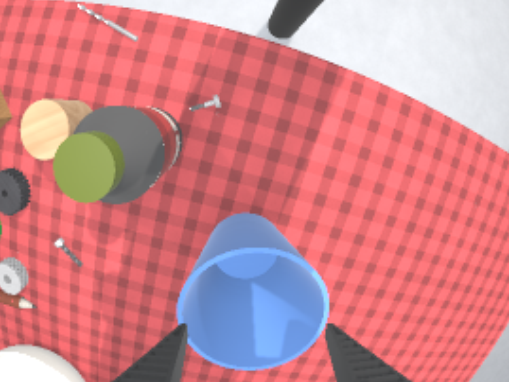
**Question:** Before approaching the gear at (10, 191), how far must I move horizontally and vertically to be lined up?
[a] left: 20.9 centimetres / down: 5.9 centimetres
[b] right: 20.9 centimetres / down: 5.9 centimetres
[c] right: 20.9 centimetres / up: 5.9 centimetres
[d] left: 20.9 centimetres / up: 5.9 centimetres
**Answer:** d

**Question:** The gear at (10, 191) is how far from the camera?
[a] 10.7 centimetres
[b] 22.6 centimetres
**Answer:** b

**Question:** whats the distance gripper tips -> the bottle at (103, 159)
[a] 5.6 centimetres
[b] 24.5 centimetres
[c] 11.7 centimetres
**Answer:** c

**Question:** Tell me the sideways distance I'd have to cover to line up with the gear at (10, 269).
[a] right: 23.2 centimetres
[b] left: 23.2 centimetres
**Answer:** b

